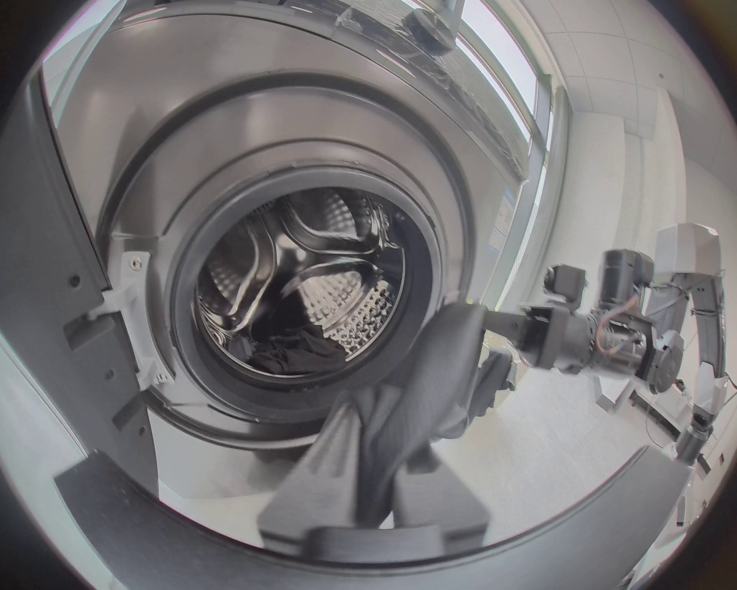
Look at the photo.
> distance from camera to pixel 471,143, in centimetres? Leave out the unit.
18
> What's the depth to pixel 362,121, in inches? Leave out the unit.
5
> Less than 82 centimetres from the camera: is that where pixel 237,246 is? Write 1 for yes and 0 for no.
1
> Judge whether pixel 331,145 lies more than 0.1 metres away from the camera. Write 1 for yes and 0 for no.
1
